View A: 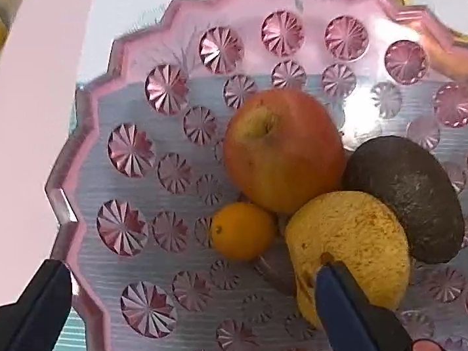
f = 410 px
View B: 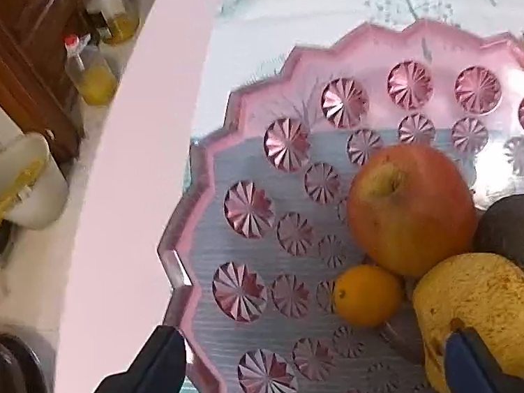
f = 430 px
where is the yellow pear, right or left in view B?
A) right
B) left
A

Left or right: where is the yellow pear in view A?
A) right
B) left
A

